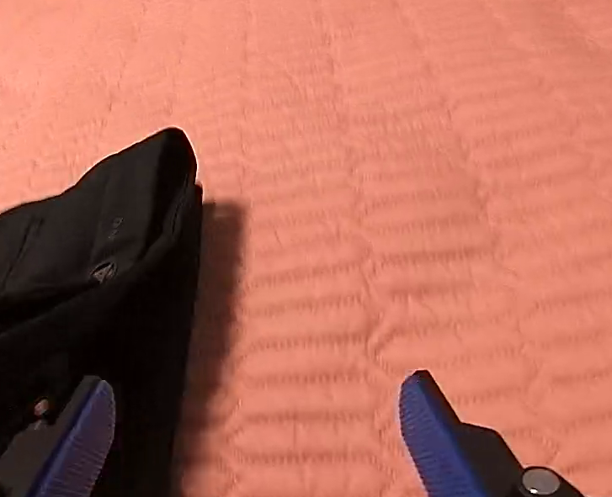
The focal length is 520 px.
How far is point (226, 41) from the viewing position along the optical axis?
50.3 cm

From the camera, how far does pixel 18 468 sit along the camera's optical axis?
7.6cm

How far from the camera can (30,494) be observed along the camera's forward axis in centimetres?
7.1

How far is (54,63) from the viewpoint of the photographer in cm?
60.3

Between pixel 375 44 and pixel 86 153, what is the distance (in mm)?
281

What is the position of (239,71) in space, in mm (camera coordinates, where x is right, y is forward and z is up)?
(-59, 460, 164)

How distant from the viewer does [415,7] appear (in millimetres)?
460

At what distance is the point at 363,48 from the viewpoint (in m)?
0.433

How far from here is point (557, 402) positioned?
0.220 metres

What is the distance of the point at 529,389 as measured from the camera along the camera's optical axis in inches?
9.01

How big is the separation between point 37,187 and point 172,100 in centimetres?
15.2

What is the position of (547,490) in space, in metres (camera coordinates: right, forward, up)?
(0.042, 0.075, -0.041)

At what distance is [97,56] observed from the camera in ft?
1.880

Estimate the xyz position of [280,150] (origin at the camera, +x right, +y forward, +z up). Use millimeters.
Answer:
(-18, 375, 71)
